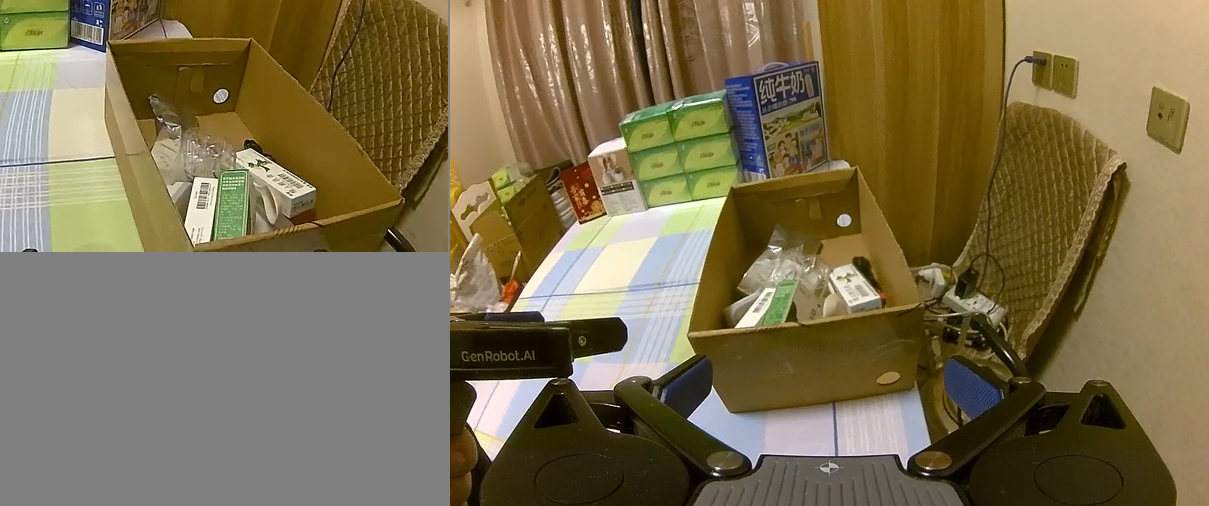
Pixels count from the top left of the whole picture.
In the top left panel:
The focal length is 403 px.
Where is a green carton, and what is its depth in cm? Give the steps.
Position in the image: (232, 204)
Edges: (216, 204), (251, 204)
Apparent span = 251 - 216 = 35 px
True span ≈ 3.2 cm
Depth = focal length × true span / apparent span = 403 × 3.2 / 35 = 36.8 cm
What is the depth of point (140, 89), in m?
0.556
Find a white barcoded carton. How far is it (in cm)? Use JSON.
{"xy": [202, 206], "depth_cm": 37.4}
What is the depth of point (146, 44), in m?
0.515
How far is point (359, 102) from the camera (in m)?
0.898
